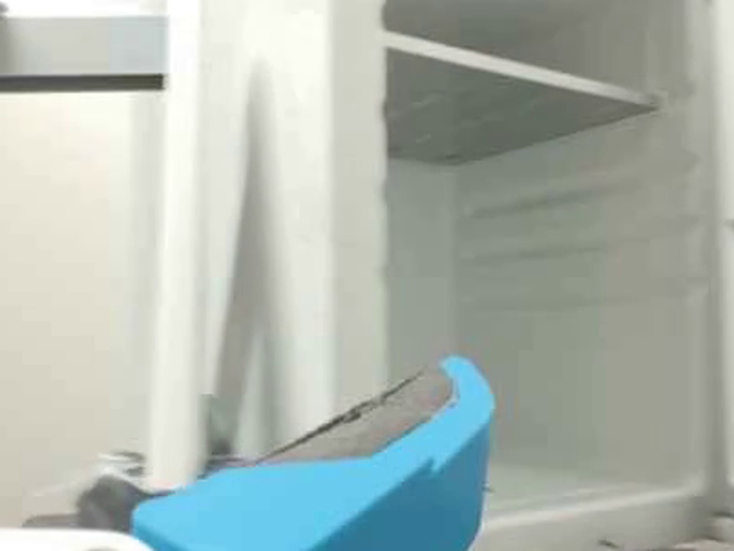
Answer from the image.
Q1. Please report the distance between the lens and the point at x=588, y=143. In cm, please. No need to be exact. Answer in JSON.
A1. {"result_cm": 65}

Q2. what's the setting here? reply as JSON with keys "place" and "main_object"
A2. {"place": "indoors", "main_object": "open white fridge-like compartment with a shelf"}

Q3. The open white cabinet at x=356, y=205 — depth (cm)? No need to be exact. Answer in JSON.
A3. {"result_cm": 41}

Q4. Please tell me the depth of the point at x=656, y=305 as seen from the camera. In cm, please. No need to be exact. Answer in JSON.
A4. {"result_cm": 60}

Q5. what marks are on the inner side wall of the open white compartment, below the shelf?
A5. It has several horizontal ridges running along it, one above another.

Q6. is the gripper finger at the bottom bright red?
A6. no, it's blue with a grey pad

